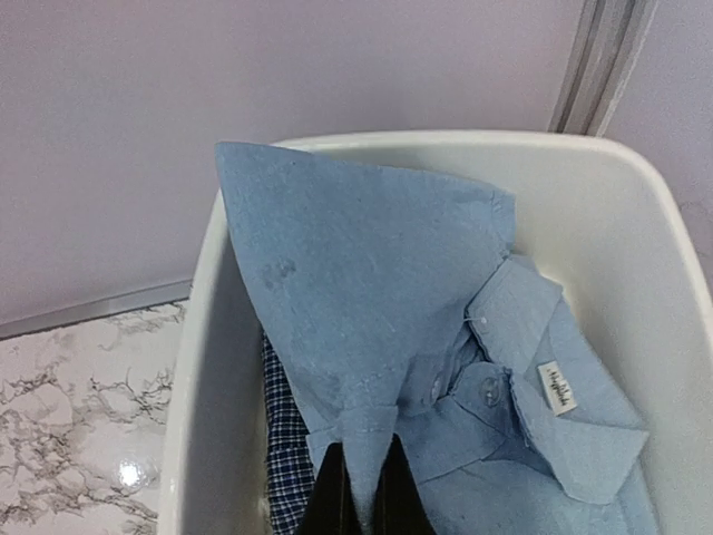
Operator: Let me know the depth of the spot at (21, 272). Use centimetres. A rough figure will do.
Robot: 32
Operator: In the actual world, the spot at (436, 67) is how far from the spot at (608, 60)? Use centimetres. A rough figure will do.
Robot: 13
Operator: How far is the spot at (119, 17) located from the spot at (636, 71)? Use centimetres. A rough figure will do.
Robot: 34
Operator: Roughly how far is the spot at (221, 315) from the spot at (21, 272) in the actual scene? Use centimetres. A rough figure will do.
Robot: 32
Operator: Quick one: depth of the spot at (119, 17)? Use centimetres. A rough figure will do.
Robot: 15
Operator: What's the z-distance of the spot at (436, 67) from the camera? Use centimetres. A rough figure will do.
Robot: 23
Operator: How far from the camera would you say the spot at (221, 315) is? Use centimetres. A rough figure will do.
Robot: 19
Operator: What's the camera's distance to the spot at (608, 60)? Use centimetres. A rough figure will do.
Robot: 21
